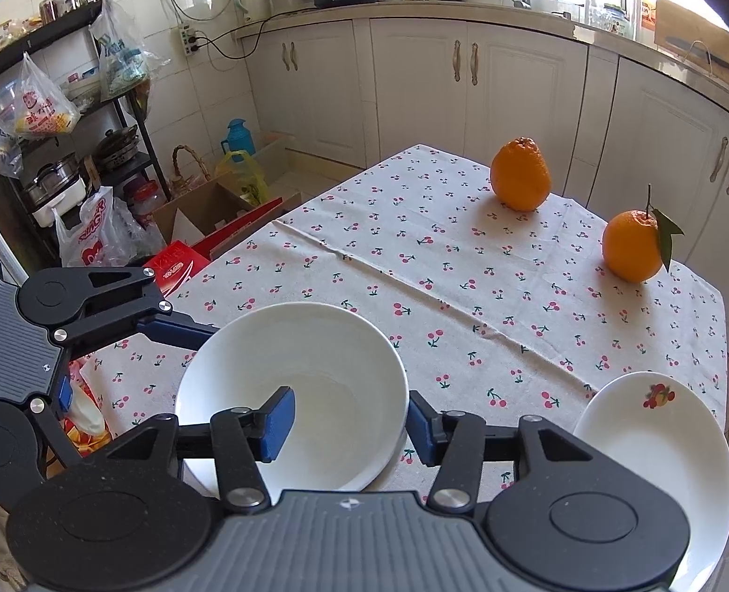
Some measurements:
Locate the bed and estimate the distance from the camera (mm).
no bed in this image
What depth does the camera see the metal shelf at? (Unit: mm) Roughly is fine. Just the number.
1110
